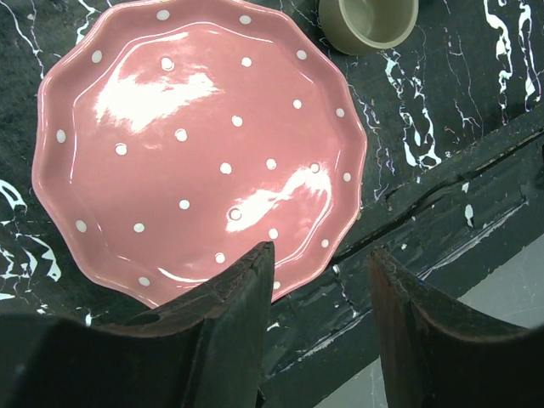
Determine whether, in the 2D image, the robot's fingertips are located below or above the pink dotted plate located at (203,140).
below
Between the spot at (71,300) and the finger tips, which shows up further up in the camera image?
the finger tips
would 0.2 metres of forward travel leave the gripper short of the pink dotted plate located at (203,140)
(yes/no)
no
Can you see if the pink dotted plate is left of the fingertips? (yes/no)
yes
